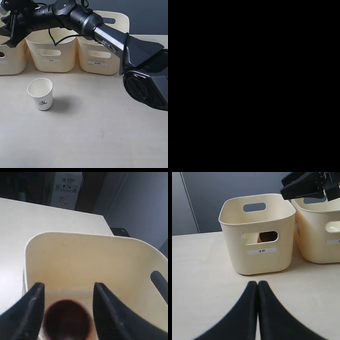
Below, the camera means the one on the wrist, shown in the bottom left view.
Before approaching the wooden cup located at (69, 318), the arm must first move 0.0 inches left and 6.1 inches down.
The wooden cup located at (69, 318) lies at roughly 12.3 inches from the camera.
